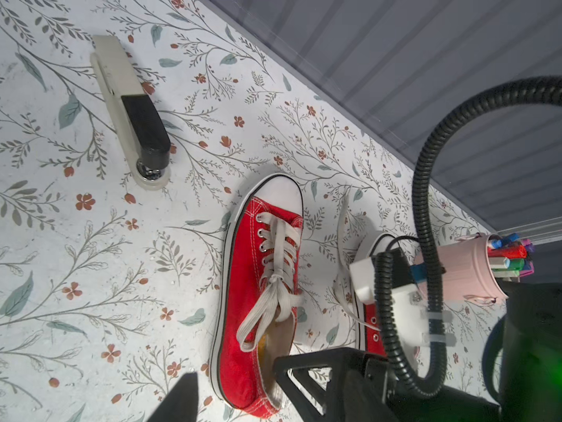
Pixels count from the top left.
Measure how far the shoe at column 260, row 300 is from the gripper's fingertips. Measure in cm. Just the number.
Answer:
15
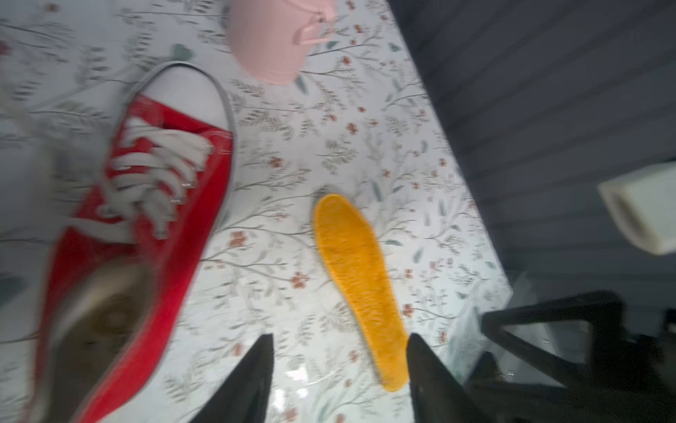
Measure how far the red sneaker is from the gripper's fingertips. Measure in cm. Just the number.
Answer:
14
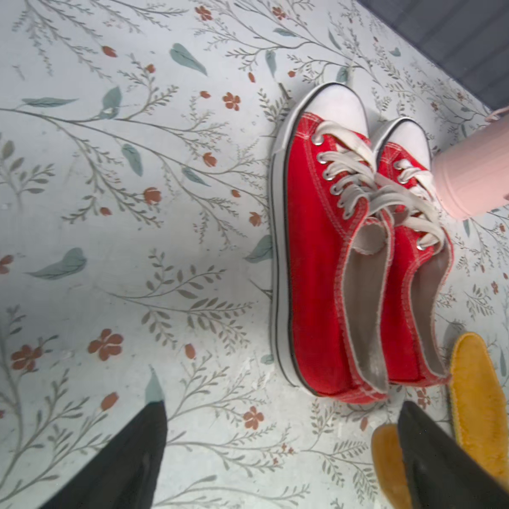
Measure how far the fuzzy yellow insole at column 479, row 398 is from the gripper's fingertips. Measure in cm. Just the number.
Answer:
30
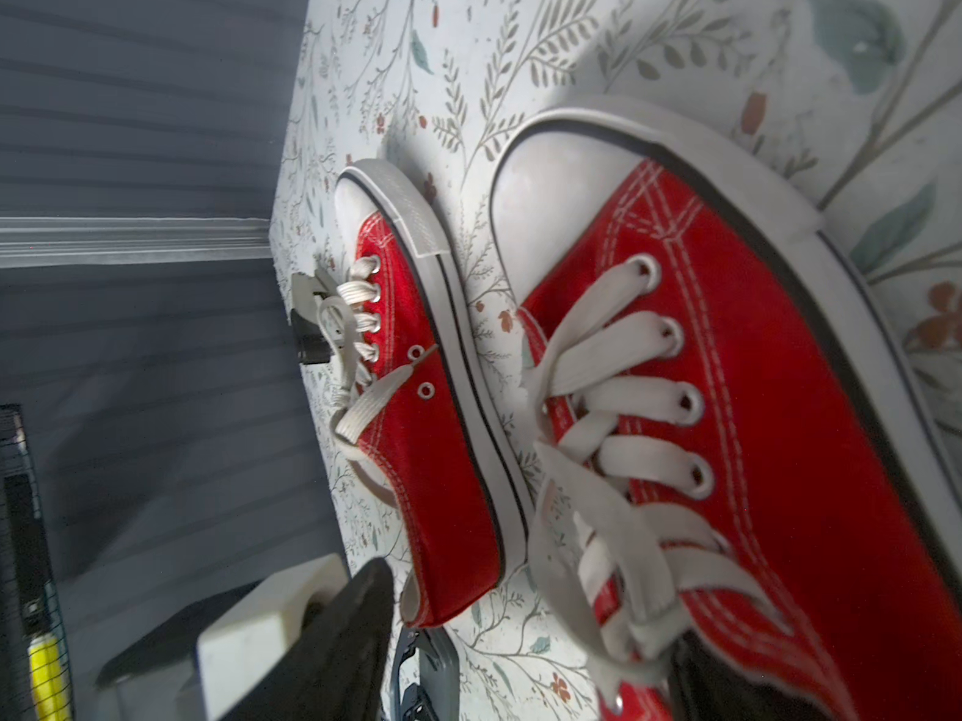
Measure how far the red canvas shoe at column 749, row 335 is from the gripper's fingertips. Measure in cm. Just the number.
Answer:
7
